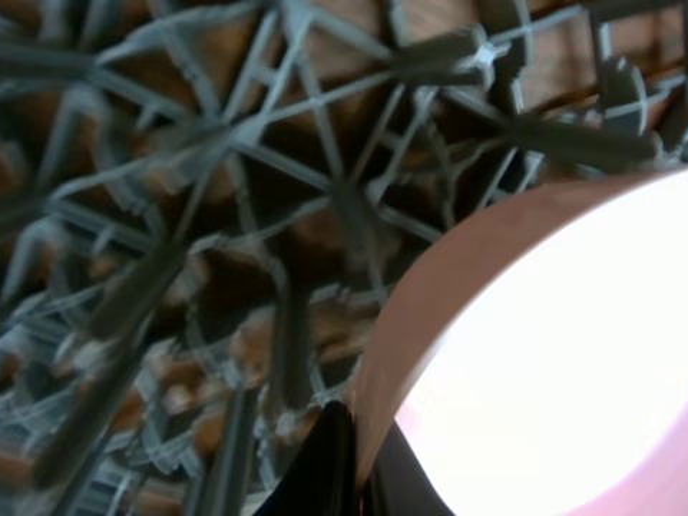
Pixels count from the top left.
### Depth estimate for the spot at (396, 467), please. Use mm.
Estimated at 66 mm.

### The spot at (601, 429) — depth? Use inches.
Approximately 5.0 in.

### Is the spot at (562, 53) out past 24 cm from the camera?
no

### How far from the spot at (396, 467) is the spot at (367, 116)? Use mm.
Roughly 140 mm in a straight line.

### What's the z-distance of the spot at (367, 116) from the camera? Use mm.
Depth: 178 mm.

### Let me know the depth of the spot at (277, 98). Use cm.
17.0 cm.

